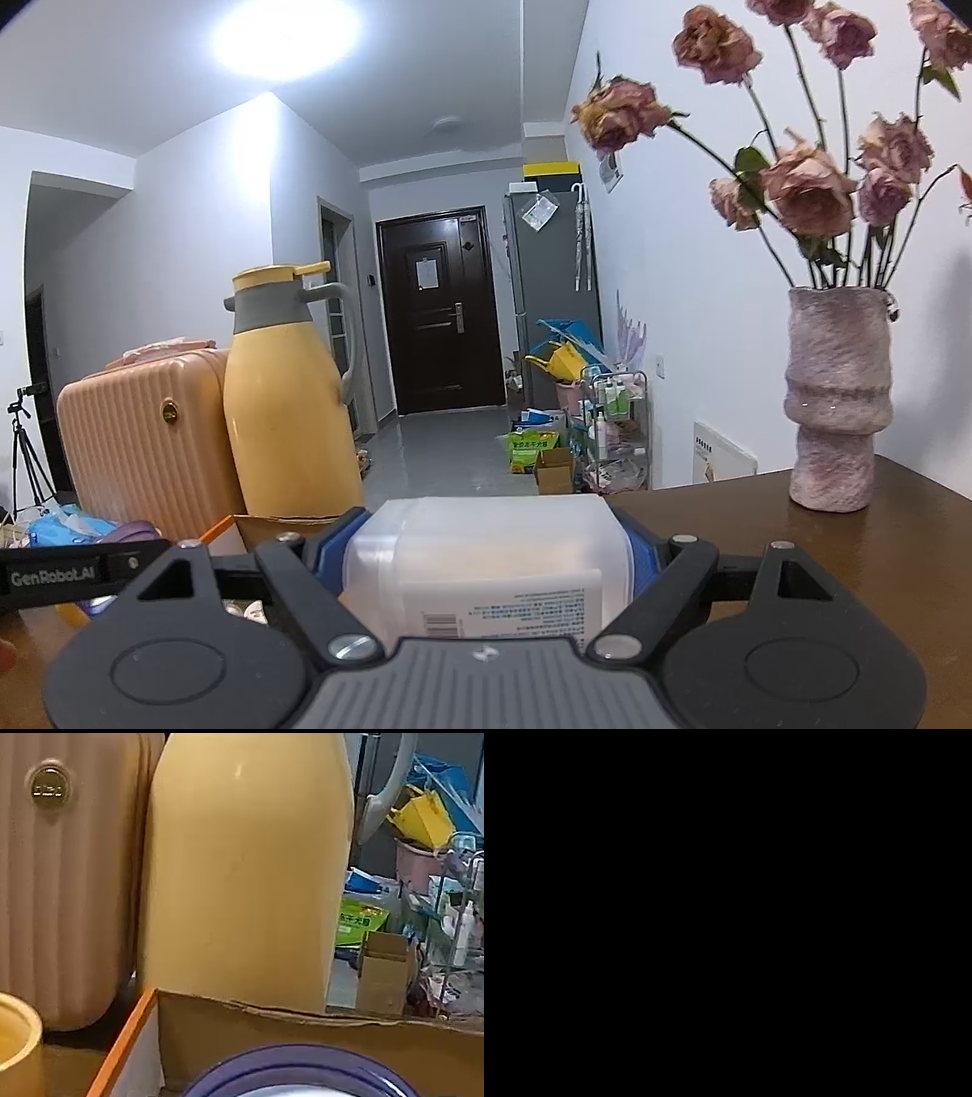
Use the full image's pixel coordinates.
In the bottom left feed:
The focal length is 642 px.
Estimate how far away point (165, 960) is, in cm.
40.8
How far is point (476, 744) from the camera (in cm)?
279.7
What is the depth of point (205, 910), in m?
0.393
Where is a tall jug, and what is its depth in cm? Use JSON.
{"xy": [253, 828], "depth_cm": 37.7}
